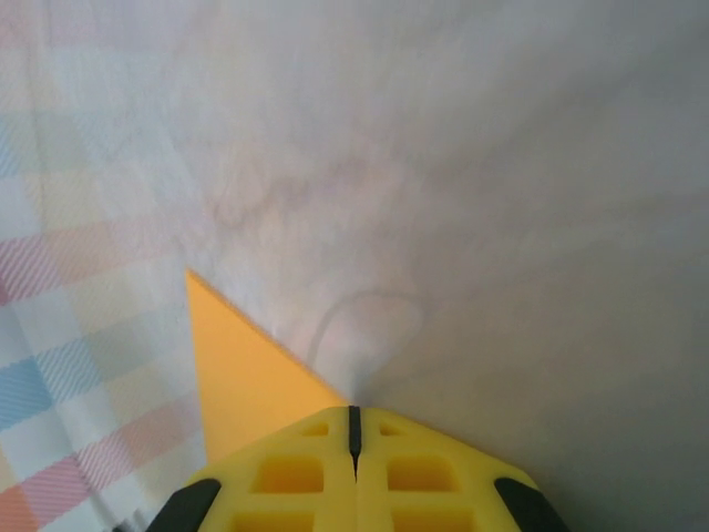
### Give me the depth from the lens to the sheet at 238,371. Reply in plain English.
Along the camera's viewing axis, the sheet at 238,371 is 0.136 meters out.

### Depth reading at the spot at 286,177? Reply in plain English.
The spot at 286,177 sits 0.086 meters from the camera.

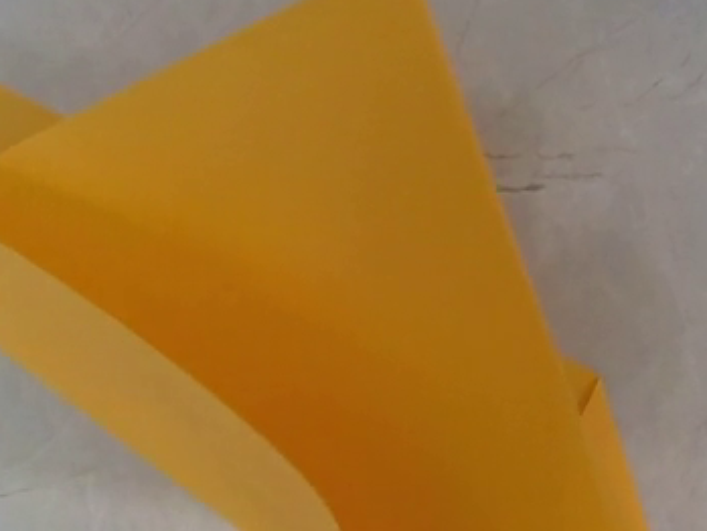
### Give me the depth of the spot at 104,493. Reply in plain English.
Along the camera's viewing axis, the spot at 104,493 is 0.117 meters out.

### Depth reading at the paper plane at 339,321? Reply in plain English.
The paper plane at 339,321 sits 0.108 meters from the camera.

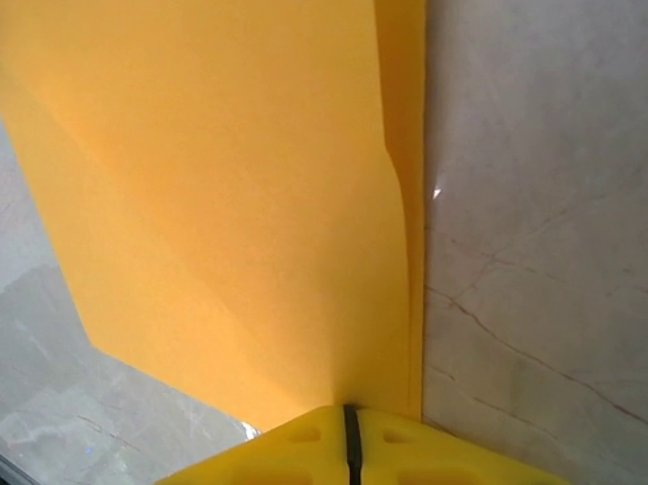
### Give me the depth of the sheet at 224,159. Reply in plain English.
Along the camera's viewing axis, the sheet at 224,159 is 0.076 meters out.

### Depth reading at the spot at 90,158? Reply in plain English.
The spot at 90,158 sits 0.098 meters from the camera.

